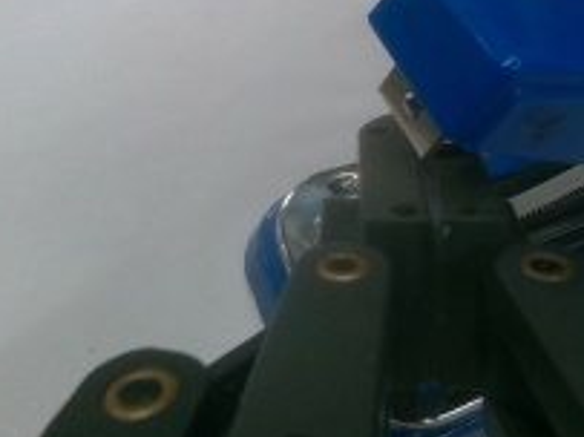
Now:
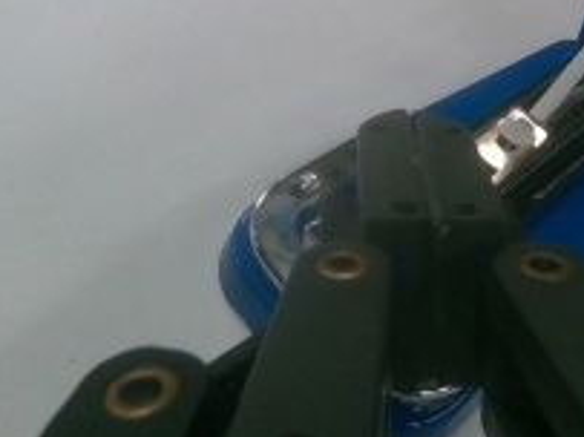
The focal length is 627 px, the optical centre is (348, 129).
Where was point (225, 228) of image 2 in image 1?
[252, 223]
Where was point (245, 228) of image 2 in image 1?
[272, 224]
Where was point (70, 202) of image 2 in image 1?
[93, 195]
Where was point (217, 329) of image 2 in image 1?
[240, 322]
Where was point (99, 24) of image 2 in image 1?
[119, 18]
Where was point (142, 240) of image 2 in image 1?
[165, 232]
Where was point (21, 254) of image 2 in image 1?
[45, 246]
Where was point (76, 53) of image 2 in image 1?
[96, 46]
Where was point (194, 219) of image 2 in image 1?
[216, 213]
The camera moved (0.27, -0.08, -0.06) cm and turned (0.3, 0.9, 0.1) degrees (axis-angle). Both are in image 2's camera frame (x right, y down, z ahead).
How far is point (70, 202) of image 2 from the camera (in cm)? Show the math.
In image 1: (93, 195)
Lens distortion: small
Without the rotation = (93, 195) rotated by (-0.3, -0.9, -0.1) degrees = (81, 199)
Parallax in x = 81 - 70 = 11 px
Pixels from centre = 81 - 348 = -267 px
Depth = (focal length * move right - pixels from centre * move ahead) / parallax = (627 * 0.27 - (-267) * (-0.06)) / 11 = (169.29 - 16.02) / 11 = 153.27 / 11 = 13.9 cm
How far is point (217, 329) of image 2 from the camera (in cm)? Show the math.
In image 1: (240, 322)
Lens distortion: small
Without the rotation = (240, 322) rotated by (-0.3, -0.9, -0.1) degrees = (230, 326)
Parallax in x = 230 - 217 = 13 px
Pixels from centre = 230 - 348 = -118 px
Depth = (focal length * move right - pixels from centre * move ahead) / parallax = (627 * 0.27 - (-118) * (-0.06)) / 13 = (169.29 - 7.08) / 13 = 162.21 / 13 = 12.5 cm
